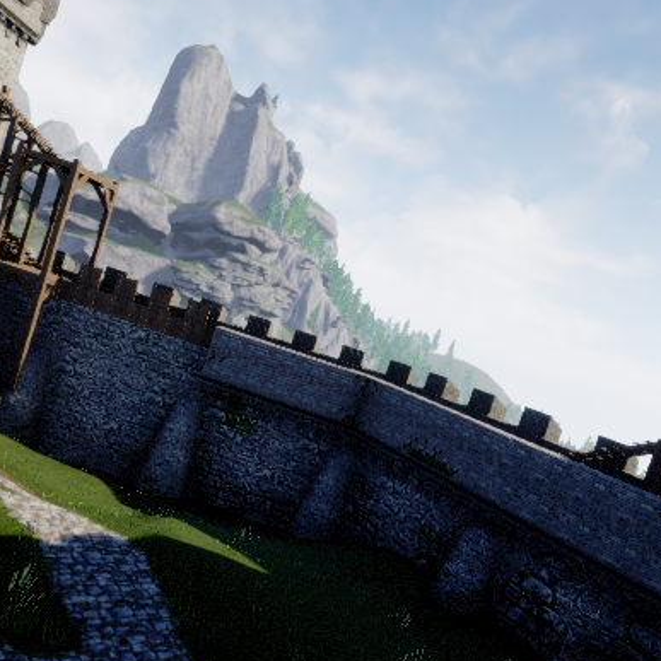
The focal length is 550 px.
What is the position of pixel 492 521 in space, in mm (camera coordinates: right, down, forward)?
(6191, 7335, 20263)

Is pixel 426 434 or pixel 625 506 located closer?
pixel 625 506

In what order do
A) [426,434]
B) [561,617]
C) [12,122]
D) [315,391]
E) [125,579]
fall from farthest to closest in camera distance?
[12,122] > [315,391] > [426,434] > [561,617] > [125,579]

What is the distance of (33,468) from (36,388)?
6.08 meters

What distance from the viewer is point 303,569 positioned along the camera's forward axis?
1980cm

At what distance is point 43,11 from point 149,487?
30.4 meters

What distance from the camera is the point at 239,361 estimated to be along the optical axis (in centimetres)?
2745

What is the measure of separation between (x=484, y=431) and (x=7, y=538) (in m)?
16.4

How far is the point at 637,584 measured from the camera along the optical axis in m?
16.1

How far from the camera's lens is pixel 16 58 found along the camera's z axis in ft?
116

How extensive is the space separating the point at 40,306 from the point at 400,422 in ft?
62.1

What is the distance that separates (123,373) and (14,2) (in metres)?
23.2

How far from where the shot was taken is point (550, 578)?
18.5 metres

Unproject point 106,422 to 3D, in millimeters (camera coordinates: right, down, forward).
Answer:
(-11636, 4945, 28619)

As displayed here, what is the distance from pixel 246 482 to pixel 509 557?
13.6 metres

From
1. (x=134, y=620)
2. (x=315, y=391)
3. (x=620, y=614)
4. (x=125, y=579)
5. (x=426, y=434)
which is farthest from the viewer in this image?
(x=315, y=391)

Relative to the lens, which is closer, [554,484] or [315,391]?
[554,484]

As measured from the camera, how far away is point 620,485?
1713 centimetres

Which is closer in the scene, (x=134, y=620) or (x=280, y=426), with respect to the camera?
(x=134, y=620)

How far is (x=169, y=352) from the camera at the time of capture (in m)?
28.3

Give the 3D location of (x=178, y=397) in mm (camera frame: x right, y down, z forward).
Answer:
(-7732, 3535, 28038)

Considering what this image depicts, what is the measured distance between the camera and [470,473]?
69.8 feet

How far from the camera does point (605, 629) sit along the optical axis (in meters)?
16.9
